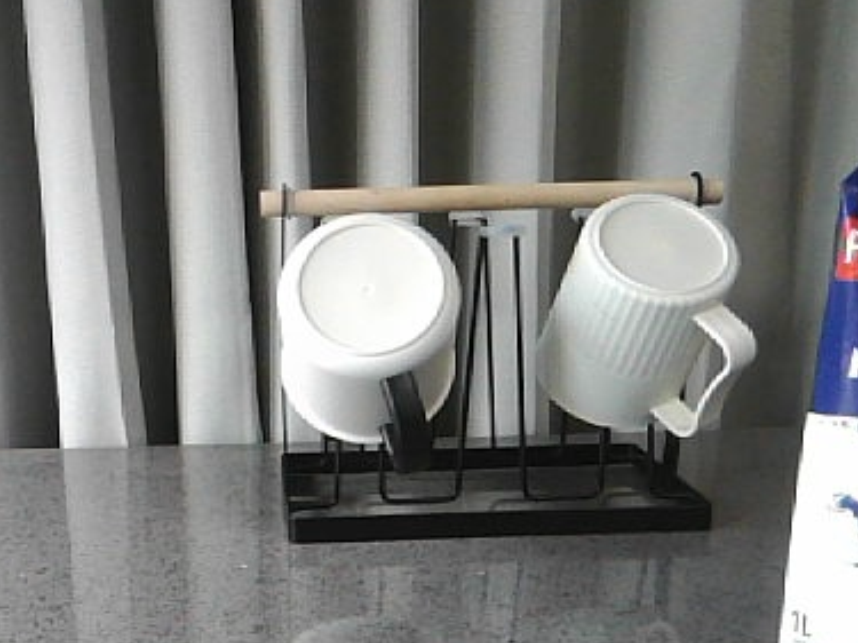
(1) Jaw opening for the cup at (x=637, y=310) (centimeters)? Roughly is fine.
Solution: about 10 centimetres
